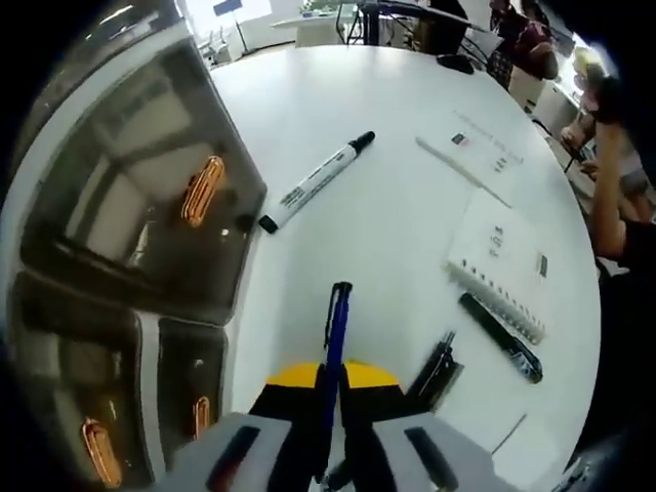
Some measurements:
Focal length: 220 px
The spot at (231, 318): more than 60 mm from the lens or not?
yes
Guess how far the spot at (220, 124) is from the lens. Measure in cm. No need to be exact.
Close to 9 cm.
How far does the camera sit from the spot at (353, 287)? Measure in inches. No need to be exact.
5 in from the camera.
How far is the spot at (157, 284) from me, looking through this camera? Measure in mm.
Depth: 65 mm.
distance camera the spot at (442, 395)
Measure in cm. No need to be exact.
Around 10 cm.
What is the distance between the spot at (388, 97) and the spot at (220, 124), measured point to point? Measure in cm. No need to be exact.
I'd say 21 cm.
